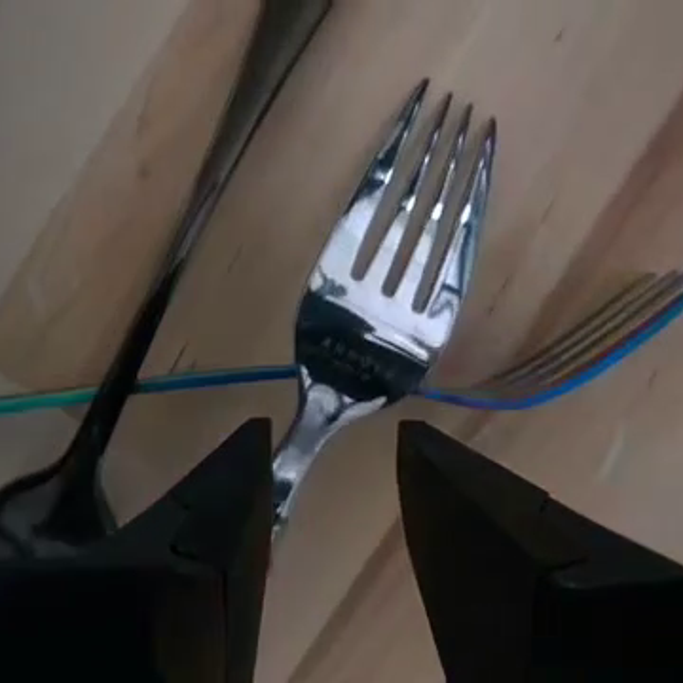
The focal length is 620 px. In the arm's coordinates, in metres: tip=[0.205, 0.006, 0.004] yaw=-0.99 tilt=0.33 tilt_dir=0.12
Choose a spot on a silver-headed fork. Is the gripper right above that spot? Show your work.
Silver-headed fork: pixel (393, 285)
Going straight down, the gripper lands at: (327, 432)
Error right in the image ≈ 0.008 m
Error up in the image ≈ 0.029 m
Image right, in the arm's axes = (cos(yaw), sin(yaw)) = (cos(-0.99), sin(-0.99)) = (0.549, -0.836)
Image up, in the arm's axes = (-sin(yaw), cos(yaw)) = (0.836, 0.549)
Move = error right · image right + error up · image up = 0.008 · (0.549, -0.836) + 0.029 · (0.836, 0.549) = (0.029, 0.009) m
New position = tip + move = (0.205, 0.006) + (0.029, 0.009) = (0.234, 0.015) m
Distance to move = √(0.029² + 0.009²) = 0.030 m
Lined up (within 0.02 m)? 0.030 ≥ 0.02, so no
